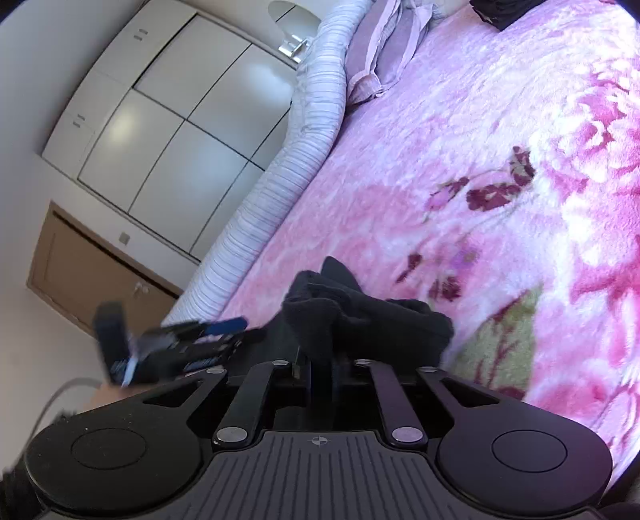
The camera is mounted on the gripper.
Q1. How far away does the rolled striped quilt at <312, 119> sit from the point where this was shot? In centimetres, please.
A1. 82.5 centimetres

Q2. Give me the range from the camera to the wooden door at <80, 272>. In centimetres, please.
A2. 170.1 centimetres

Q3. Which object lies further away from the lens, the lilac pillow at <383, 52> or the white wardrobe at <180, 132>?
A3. the white wardrobe

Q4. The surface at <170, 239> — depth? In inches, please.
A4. 80.2 inches

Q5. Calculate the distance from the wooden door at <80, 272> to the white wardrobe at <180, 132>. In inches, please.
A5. 51.9 inches

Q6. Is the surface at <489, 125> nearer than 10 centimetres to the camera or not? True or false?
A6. false

